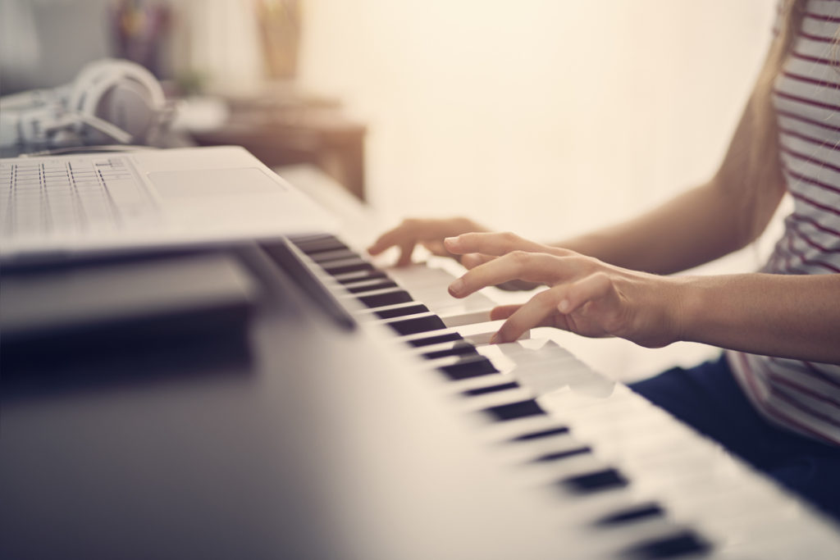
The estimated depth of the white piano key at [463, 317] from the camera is 87 centimetres.
